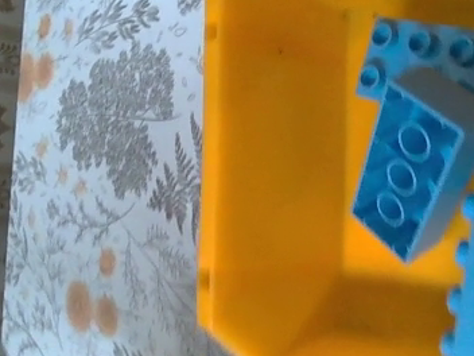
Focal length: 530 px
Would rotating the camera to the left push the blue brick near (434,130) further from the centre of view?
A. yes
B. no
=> A
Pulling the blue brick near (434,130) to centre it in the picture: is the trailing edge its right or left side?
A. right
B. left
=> A
